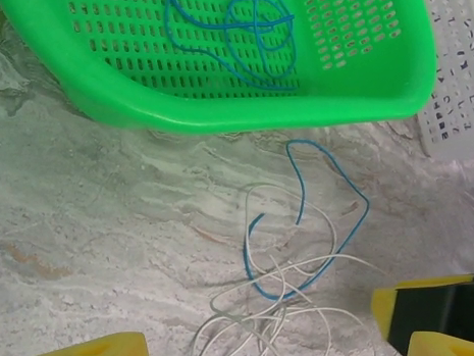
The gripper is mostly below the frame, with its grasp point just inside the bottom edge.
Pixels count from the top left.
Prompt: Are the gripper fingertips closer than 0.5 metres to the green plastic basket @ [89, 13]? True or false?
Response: True.

